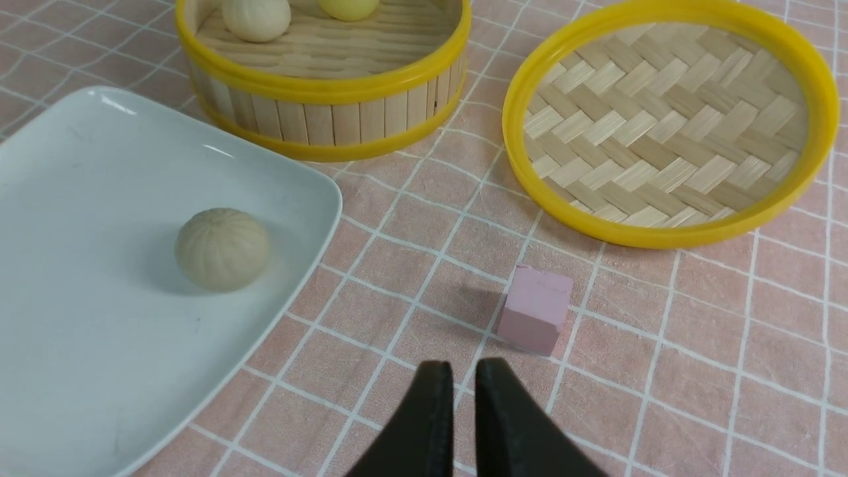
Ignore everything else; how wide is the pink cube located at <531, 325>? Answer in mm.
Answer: about 34 mm
